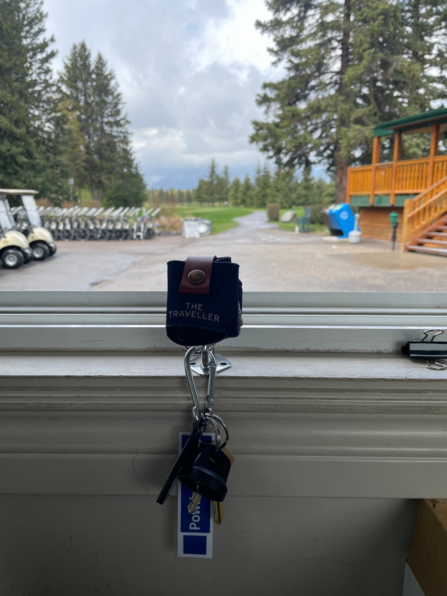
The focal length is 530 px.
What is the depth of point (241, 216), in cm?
52.9
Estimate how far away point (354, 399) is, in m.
0.435
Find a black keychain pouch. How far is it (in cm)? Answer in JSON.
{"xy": [203, 300], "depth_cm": 40.0}
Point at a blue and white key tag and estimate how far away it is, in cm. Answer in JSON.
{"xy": [196, 520], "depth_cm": 46.8}
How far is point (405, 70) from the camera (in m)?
0.481
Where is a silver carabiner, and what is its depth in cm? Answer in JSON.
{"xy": [210, 381], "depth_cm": 42.2}
